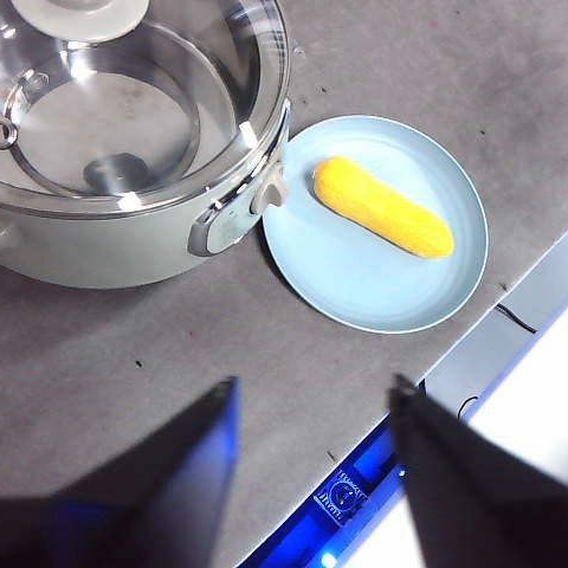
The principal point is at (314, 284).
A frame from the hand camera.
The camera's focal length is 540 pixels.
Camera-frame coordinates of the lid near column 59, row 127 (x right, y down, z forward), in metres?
-0.179, -0.111, 0.380
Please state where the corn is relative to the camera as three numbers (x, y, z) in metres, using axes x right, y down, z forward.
0.026, -0.080, 0.445
